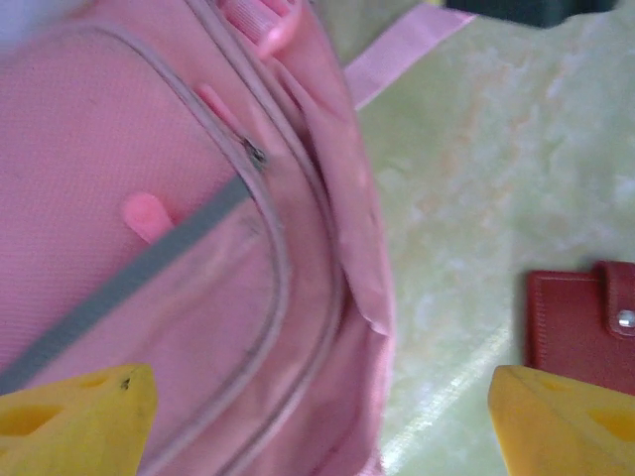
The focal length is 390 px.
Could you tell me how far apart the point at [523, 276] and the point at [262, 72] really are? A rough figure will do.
~194 millimeters
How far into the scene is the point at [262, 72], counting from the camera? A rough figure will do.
~169 millimeters
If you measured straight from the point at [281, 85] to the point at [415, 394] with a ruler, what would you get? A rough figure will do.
~187 millimeters
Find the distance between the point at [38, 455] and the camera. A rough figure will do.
~58 millimeters
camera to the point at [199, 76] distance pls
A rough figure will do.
~165 millimeters
